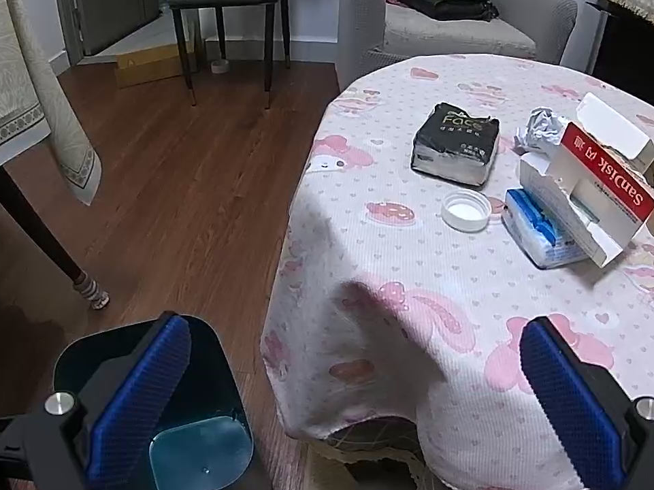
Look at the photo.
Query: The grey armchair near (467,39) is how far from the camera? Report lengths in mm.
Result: Roughly 1100 millimeters from the viewpoint.
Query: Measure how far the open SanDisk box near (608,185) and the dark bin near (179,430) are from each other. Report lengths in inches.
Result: My estimate is 27.1 inches.
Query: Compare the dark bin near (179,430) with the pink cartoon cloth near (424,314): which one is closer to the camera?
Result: It's the pink cartoon cloth.
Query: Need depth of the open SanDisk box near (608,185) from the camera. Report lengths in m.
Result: Estimated at 0.214 meters.
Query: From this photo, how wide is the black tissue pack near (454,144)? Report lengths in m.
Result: Approximately 0.058 meters.
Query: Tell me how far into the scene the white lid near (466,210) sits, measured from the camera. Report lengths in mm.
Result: I'd estimate 257 millimeters.
